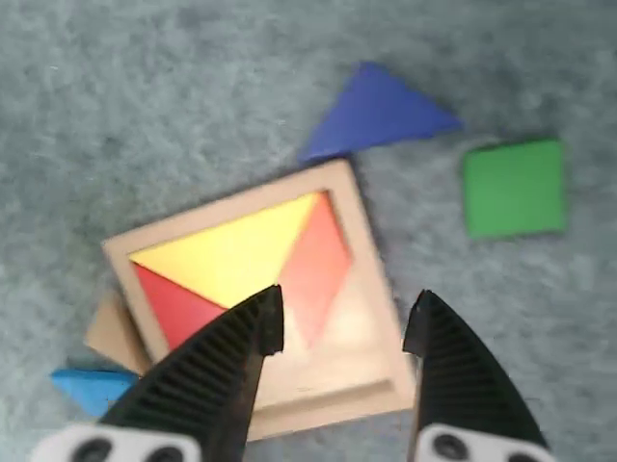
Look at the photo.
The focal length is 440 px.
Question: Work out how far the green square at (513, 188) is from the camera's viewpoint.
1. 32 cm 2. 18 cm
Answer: 2

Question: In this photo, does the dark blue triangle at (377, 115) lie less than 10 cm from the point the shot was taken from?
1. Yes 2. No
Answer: 2

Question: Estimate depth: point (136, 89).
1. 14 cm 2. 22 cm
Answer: 2

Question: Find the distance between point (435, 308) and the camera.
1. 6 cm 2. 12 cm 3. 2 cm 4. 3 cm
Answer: 2

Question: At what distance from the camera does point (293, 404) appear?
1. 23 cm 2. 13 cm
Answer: 1

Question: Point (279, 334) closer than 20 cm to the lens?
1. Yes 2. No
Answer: 1

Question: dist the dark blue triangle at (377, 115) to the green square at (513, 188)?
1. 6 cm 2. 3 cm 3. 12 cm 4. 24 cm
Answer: 1

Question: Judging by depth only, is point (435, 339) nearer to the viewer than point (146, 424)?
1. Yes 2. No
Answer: 2

